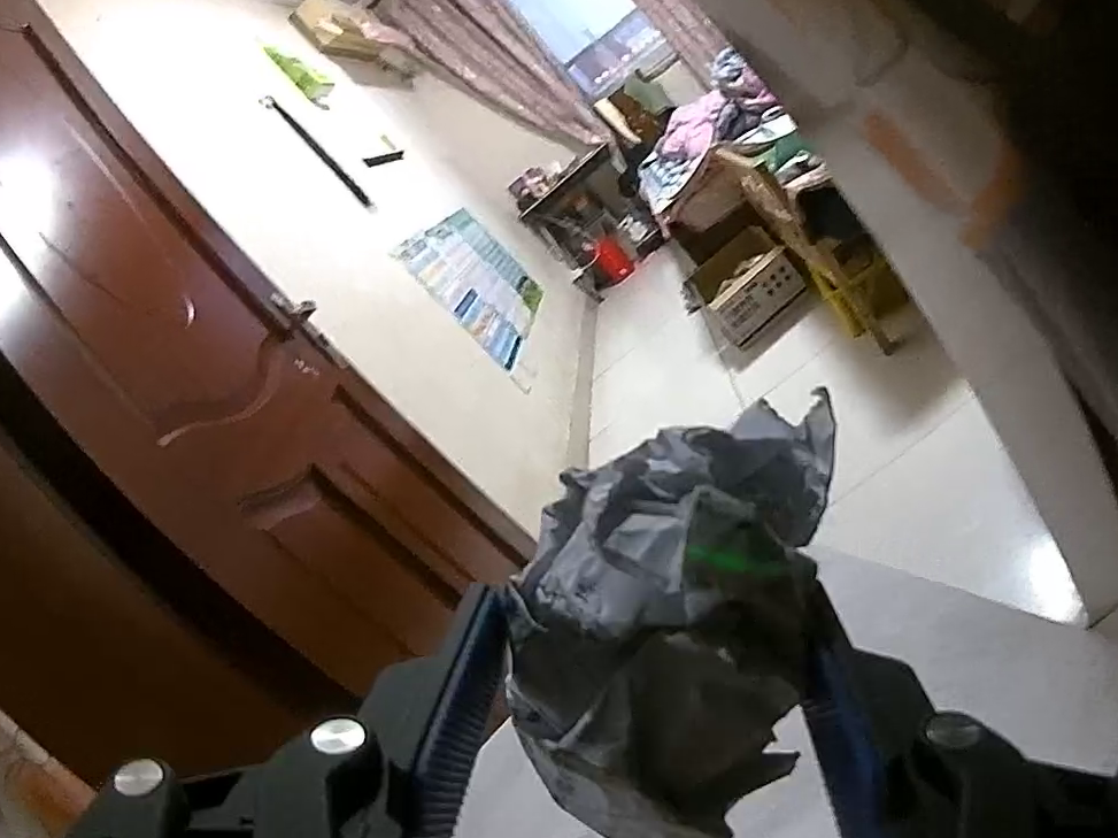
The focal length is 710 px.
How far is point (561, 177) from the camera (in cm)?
420.5
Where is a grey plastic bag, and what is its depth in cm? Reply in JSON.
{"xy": [661, 599], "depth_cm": 9.9}
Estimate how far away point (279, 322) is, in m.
1.18
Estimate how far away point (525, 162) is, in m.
4.28
